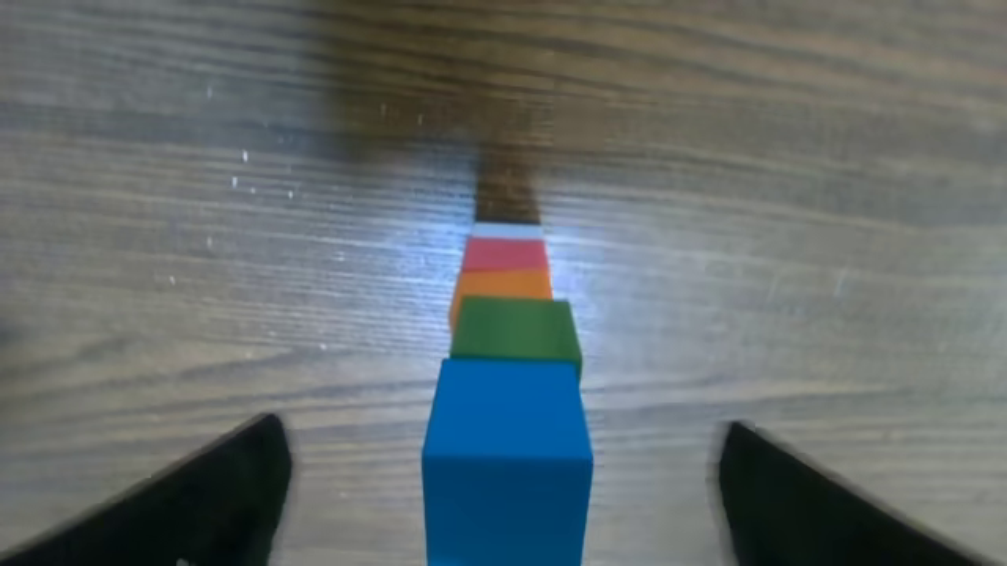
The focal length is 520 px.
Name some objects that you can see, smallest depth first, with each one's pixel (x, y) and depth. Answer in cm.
- blue block: [507, 455], 8.1 cm
- green block: [486, 327], 11.5 cm
- orange block: [535, 283], 13.9 cm
- red block: [482, 253], 16.2 cm

